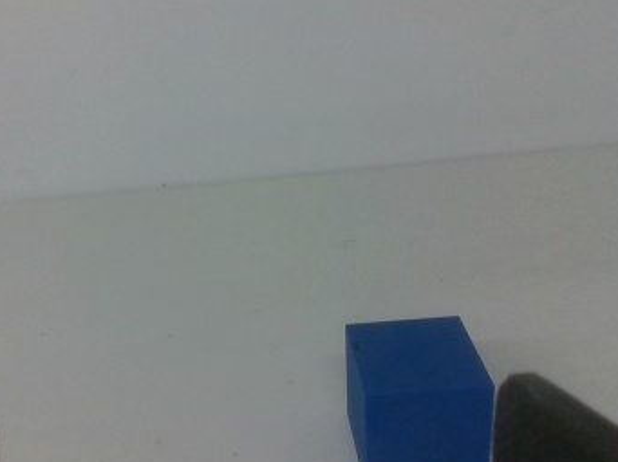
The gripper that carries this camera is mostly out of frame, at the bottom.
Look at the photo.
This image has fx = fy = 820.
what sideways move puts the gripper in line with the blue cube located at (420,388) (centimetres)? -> 7.4 to the right
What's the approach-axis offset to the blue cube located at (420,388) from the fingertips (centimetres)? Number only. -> 18.2
